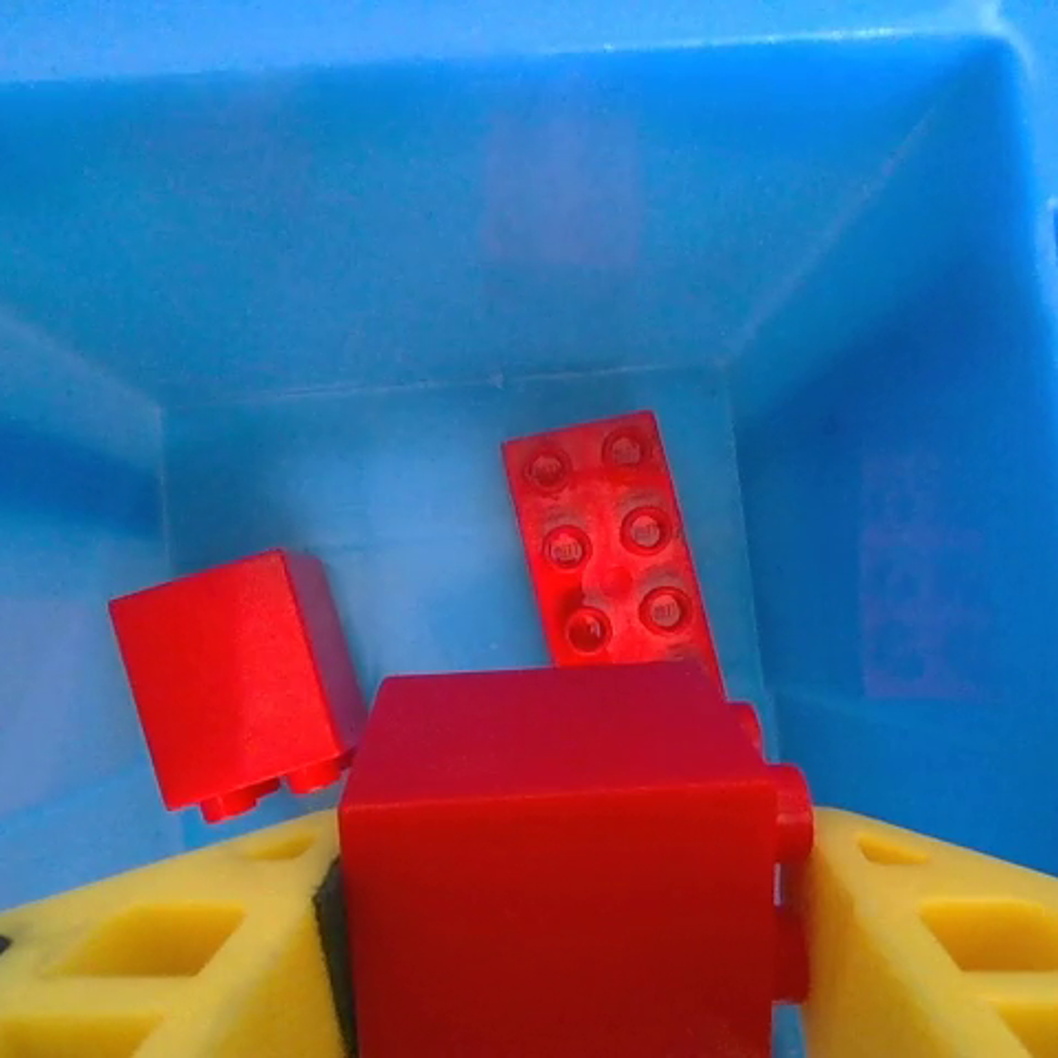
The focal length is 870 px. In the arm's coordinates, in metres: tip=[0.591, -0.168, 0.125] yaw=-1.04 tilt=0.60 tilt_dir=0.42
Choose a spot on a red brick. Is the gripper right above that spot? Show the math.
Red brick: pixel (556, 849)
Spot straight below the gripper: (582, 855)
Offset right in the image ≈ -0.004 m
Offset up in the image ≈ 0.005 m
Image right, in the arm's axes = (cos(yaw), sin(yaw)) = (cos(-1.04), sin(-1.04)) = (0.506, -0.862)
Image up, in the arm's axes = (-sin(yaw), cos(yaw)) = (0.862, 0.506)
Move = offset right × image right + offset up × image up = -0.004 × (0.506, -0.862) + 0.005 × (0.862, 0.506) = (0.002, 0.006) m
Goal = tip + move = (0.591, -0.168) + (0.002, 0.006) = (0.593, -0.162) m
Distance to move = √(0.002² + 0.006²) = 0.006 m
Lined up (within 0.02 m)? 0.006 < 0.02, so yes
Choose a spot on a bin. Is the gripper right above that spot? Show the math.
Bin: pixel (955, 508)
Spot straight below the gripper: (582, 855)
Offset right in the image ≈ 0.046 m
Offset up in the image ≈ 0.039 m
Image right, in the arm's axes = (cos(yaw), sin(yaw)) = (cos(-1.04), sin(-1.04)) = (0.506, -0.862)
Image up, in the arm's axes = (-sin(yaw), cos(yaw)) = (0.862, 0.506)
Move = offset right × image right + offset up × image up = 0.046 × (0.506, -0.862) + 0.039 × (0.862, 0.506) = (0.057, -0.020) m
Goal = tip + move = (0.591, -0.168) + (0.057, -0.020) = (0.648, -0.188) m
Distance to move = √(0.057² + (-0.020)²) = 0.060 m
Lined up (within 0.02 m)? 0.060 ≥ 0.02, so no
